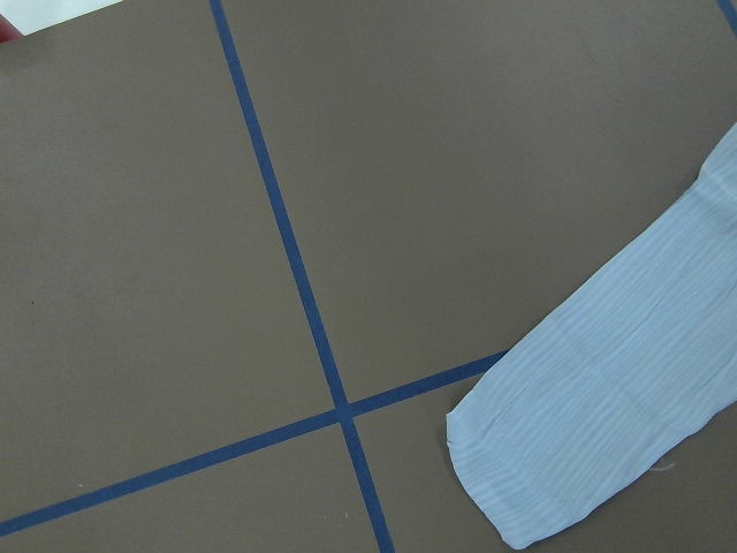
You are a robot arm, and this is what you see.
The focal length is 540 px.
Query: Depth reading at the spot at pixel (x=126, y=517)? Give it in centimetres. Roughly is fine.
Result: 39
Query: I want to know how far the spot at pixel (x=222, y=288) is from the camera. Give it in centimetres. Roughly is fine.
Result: 41
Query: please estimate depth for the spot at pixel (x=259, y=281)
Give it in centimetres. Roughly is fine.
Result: 41
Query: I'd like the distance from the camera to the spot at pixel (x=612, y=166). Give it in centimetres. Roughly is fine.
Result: 42
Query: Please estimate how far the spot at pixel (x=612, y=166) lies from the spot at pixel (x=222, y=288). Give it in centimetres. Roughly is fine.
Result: 32
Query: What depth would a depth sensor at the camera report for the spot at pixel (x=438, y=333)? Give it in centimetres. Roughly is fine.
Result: 40
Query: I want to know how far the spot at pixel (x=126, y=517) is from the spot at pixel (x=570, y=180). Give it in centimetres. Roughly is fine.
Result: 42
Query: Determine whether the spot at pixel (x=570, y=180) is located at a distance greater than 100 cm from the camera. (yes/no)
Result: no
